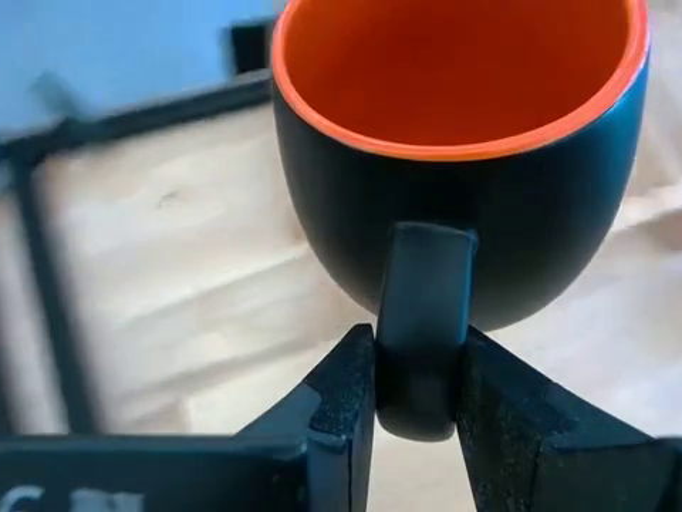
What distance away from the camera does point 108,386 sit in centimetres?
37.6

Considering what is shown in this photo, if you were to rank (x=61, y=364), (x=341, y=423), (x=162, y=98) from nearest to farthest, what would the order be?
(x=341, y=423), (x=61, y=364), (x=162, y=98)

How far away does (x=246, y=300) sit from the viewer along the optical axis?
0.410 metres

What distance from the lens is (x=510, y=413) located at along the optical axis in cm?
6.5

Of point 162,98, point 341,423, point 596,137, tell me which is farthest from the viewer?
point 162,98

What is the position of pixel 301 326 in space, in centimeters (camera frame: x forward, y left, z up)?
(40.9, 3.4, -6.2)

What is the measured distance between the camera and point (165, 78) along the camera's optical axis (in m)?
0.443

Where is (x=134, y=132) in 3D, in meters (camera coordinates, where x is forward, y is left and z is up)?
(0.435, 0.190, 0.113)

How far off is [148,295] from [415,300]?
35.6 cm

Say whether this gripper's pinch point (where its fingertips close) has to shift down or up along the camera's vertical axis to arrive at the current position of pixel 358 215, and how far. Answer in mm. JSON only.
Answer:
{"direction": "up", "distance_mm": 29}

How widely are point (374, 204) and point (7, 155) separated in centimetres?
43.1

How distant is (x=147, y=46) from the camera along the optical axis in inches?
17.75

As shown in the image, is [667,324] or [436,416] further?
[667,324]

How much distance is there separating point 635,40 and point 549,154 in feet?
0.104

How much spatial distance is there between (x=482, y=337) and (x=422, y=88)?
0.083 meters

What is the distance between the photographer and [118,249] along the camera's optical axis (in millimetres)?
409

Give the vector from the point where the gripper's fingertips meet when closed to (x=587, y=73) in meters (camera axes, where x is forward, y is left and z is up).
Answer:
(0.002, -0.045, 0.066)

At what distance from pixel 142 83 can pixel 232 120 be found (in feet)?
0.283

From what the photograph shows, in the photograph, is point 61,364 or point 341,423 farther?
point 61,364

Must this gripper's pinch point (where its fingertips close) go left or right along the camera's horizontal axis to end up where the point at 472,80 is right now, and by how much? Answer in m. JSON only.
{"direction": "right", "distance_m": 0.023}

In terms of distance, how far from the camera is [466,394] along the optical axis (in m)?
0.084

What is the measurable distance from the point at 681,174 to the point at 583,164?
484 mm

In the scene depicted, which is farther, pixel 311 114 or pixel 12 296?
pixel 12 296

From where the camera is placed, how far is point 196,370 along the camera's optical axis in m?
0.388

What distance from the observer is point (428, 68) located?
138 millimetres

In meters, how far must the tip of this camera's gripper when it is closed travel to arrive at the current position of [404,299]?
0.018

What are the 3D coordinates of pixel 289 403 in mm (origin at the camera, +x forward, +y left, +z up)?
(67, 7, -21)
